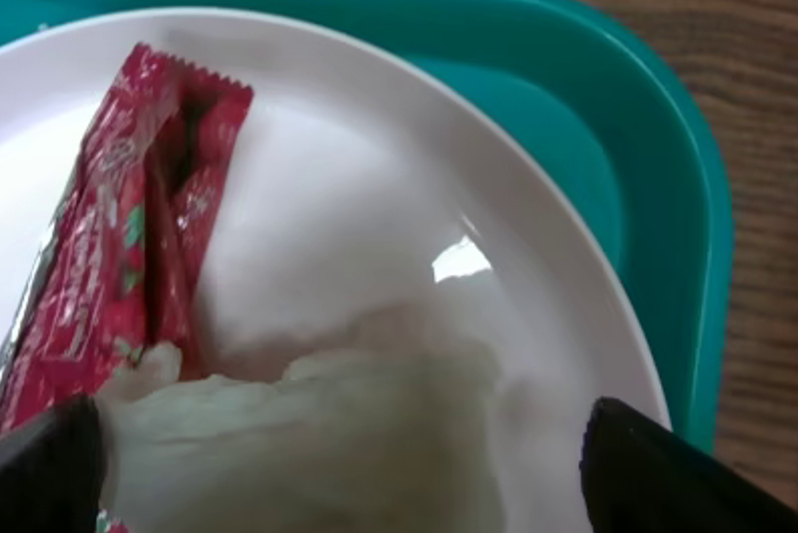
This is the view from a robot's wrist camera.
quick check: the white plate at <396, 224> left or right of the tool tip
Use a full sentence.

From the hand's current position, the white plate at <396, 224> is to the right.

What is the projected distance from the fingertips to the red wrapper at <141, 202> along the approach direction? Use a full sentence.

The forward offset of the red wrapper at <141, 202> from the gripper's fingertips along the gripper's axis is 4 cm.

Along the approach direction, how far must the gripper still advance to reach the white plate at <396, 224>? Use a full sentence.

Only counting the approach direction, the white plate at <396, 224> is forward of the fingertip plane by 5 cm.

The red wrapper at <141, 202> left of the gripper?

yes

